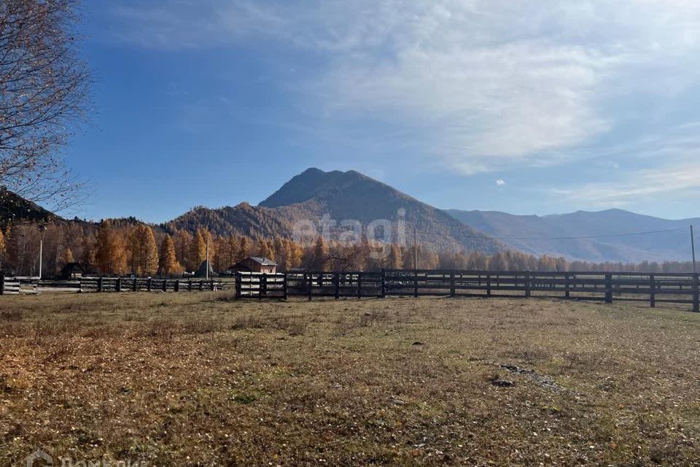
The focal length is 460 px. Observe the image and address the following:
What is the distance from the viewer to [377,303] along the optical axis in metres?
24.9

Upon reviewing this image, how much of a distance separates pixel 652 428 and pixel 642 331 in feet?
33.8

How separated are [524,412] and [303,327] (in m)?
8.63

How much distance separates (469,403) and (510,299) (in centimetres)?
2166

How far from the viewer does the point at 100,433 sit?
544 centimetres

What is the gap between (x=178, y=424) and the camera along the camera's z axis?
5852 mm

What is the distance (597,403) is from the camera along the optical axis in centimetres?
705

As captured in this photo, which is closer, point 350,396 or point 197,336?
point 350,396

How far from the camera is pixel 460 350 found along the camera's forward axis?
11.0m

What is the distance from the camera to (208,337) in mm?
12492

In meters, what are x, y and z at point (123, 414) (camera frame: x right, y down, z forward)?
(-2.98, 2.37, 6.09)

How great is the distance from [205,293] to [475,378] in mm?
29467

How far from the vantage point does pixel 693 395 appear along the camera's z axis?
7547 mm

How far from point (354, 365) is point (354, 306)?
1339 centimetres

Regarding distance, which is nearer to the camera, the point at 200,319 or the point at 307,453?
the point at 307,453

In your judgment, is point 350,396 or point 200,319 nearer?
point 350,396

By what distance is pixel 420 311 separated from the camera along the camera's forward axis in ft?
66.6

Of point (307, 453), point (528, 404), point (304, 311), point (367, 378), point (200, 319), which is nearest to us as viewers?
point (307, 453)

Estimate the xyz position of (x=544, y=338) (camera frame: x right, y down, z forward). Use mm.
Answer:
(5498, 2961, 13094)

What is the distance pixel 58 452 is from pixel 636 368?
9988mm

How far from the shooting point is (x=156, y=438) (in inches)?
213

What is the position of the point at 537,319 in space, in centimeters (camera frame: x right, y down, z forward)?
(704, 324, 1736)

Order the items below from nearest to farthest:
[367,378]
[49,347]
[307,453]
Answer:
[307,453] → [367,378] → [49,347]
